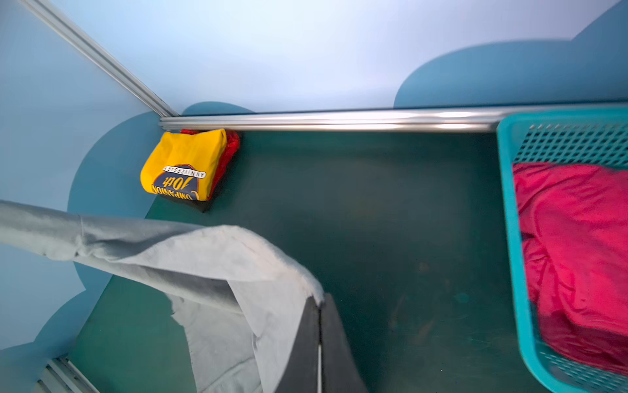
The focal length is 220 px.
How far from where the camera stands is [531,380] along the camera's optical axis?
30.2 centimetres

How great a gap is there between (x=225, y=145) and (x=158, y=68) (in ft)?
0.84

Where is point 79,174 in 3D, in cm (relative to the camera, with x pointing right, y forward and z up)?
(-64.7, 60.2, 2.4)

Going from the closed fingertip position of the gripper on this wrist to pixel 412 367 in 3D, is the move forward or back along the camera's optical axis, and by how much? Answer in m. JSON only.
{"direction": "forward", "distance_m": 0.256}

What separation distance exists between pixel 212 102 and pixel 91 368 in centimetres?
71.8

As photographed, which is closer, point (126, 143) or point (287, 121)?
point (287, 121)

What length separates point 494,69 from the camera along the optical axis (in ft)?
1.15

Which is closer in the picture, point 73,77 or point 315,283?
point 315,283

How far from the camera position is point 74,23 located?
53.4 cm

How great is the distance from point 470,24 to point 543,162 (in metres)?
0.28

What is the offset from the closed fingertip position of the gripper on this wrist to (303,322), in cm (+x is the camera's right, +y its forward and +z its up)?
(-0.3, -1.8, 0.6)

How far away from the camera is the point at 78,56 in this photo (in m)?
0.57

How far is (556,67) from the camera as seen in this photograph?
32.1 centimetres

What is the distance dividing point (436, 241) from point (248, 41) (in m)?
0.52

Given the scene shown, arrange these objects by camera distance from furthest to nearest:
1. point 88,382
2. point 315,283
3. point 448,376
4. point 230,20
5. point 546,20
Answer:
point 88,382, point 230,20, point 448,376, point 546,20, point 315,283

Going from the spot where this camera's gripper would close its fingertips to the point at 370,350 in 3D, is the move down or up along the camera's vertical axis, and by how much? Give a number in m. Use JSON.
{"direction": "down", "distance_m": 0.217}

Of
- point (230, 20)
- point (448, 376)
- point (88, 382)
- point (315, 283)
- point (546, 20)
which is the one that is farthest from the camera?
point (88, 382)

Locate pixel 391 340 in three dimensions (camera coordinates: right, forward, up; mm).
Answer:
(130, 373, -249)

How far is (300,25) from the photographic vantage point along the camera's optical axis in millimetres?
382

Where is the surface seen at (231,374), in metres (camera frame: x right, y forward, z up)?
(-0.155, 0.409, -0.332)

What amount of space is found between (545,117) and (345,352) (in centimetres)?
47.7

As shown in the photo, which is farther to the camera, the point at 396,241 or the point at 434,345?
the point at 396,241

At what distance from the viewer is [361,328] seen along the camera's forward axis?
15.55 inches

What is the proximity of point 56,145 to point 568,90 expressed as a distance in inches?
42.54

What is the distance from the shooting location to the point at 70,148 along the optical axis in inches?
22.80

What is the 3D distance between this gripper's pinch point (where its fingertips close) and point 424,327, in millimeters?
372

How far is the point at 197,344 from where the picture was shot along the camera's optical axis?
460 mm
